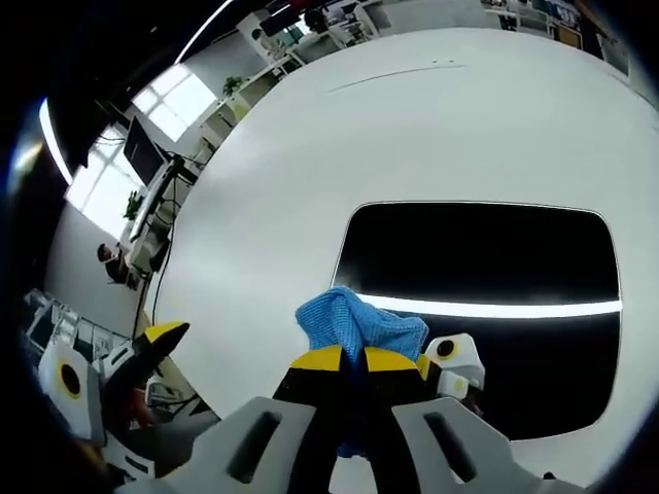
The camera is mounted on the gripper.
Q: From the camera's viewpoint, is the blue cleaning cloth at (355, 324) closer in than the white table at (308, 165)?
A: Yes.
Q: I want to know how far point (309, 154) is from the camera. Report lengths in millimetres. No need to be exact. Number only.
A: 274
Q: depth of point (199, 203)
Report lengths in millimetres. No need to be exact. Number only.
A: 427
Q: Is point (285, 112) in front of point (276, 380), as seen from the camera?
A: No.
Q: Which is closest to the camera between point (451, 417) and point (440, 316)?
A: point (451, 417)
